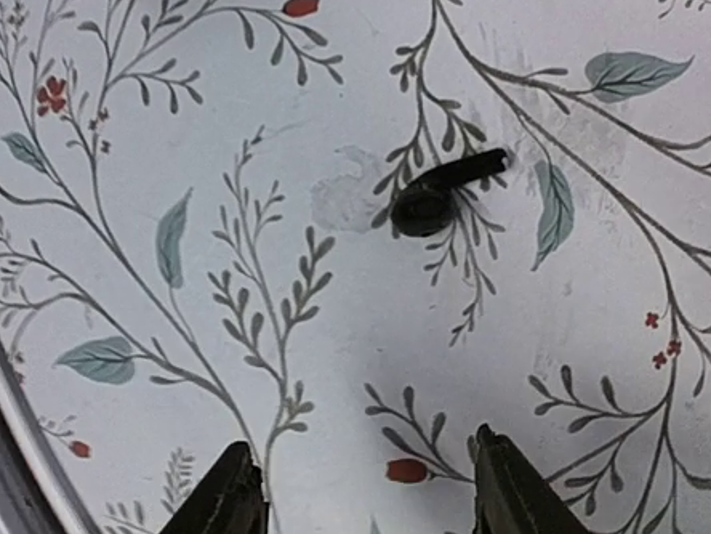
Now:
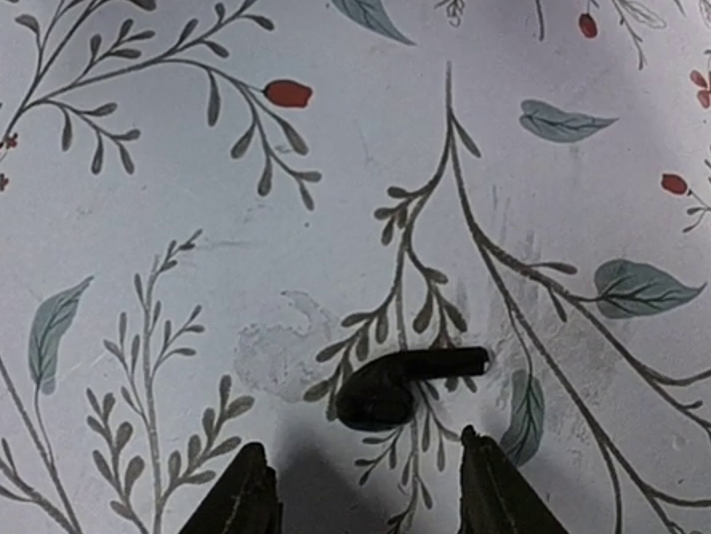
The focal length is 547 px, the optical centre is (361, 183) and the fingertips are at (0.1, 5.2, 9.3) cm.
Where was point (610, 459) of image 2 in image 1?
[643, 224]
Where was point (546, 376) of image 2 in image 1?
[564, 161]
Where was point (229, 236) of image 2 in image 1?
[286, 122]
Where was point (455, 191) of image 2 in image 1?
[449, 36]
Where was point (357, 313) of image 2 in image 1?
[396, 149]
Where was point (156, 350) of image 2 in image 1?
[252, 224]
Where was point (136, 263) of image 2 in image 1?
[222, 165]
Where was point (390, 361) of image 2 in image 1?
[428, 177]
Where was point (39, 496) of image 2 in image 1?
[189, 373]
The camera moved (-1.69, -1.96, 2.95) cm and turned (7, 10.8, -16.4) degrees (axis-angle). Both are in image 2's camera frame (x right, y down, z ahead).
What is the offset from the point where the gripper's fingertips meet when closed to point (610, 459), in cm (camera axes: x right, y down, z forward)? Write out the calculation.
Match in image 1: (643, 224)
Lens distortion: too large to triangulate
Depth ~ 10.3 cm
Right of the camera ~ 5.6 cm
Down from the camera ~ 6.2 cm
Offset = (right, down, depth) - fingertips = (5.6, 6.2, 10.3) - (0.1, 5.2, 9.3) = (5.5, 1.0, 1.0) cm
Between the fingers? no
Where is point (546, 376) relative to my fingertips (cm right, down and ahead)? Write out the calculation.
Match in image 1: (564, 161)
Lens distortion: too large to triangulate
Depth ~ 10.9 cm
Right of the camera ~ 4.0 cm
Down from the camera ~ 4.2 cm
Offset = (right, down, depth) - fingertips = (4.0, 4.2, 10.9) - (0.1, 5.2, 9.3) = (3.9, -1.0, 1.6) cm
Between the fingers? no
